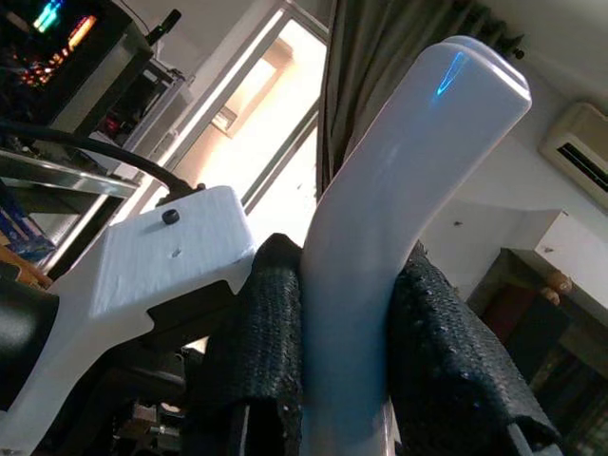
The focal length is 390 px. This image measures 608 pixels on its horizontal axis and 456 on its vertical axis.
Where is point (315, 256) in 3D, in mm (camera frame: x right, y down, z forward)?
(2, 6, 77)

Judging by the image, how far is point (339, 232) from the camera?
0.246 ft

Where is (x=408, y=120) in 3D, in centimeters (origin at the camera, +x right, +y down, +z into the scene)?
(2.0, -2.0, 7.3)

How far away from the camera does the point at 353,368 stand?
74mm

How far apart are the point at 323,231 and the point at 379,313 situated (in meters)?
0.019

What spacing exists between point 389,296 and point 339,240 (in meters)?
0.015

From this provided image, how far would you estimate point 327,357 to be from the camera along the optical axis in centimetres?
7.4

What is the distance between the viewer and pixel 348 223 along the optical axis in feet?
0.244

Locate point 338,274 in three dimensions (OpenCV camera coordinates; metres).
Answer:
(0.007, 0.009, 0.074)

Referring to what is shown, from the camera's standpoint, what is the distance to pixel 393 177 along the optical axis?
7.4 cm

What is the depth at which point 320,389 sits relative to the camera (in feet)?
0.247

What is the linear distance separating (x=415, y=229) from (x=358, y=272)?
0.014m

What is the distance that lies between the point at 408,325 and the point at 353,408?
0.070ft

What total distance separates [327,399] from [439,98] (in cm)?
6.1

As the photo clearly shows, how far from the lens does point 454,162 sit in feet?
0.242

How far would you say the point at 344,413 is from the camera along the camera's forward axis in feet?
0.246

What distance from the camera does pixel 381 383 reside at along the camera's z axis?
0.075 m
